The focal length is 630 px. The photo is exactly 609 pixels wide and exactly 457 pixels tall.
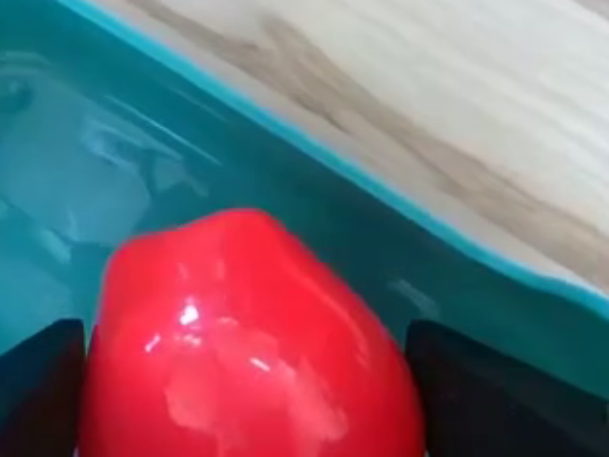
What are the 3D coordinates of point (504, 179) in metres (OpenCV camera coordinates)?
(0.040, -0.010, 0.139)

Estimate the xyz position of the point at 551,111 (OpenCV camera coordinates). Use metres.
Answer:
(0.049, -0.024, 0.139)

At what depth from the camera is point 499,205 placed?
140 millimetres

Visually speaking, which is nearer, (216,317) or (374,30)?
(216,317)

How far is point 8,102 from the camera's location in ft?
0.422

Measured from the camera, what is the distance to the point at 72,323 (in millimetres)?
99

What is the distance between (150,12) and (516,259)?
0.094 metres

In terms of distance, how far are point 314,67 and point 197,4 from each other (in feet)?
0.093

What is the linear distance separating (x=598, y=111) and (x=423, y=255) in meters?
0.046

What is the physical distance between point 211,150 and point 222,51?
22 mm

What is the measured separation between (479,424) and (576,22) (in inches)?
3.49

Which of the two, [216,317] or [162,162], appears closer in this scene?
[216,317]

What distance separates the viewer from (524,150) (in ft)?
0.456

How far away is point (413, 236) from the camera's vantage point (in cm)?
13.2

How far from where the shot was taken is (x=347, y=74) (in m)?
0.136

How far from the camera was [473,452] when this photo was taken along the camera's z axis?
9.1cm

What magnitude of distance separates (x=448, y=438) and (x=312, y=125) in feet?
0.227

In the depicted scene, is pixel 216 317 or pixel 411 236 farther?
pixel 411 236

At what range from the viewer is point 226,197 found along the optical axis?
0.133 metres

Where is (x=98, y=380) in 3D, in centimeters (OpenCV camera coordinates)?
(-3.0, 2.2, 8.8)

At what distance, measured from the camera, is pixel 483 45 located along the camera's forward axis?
0.137 metres
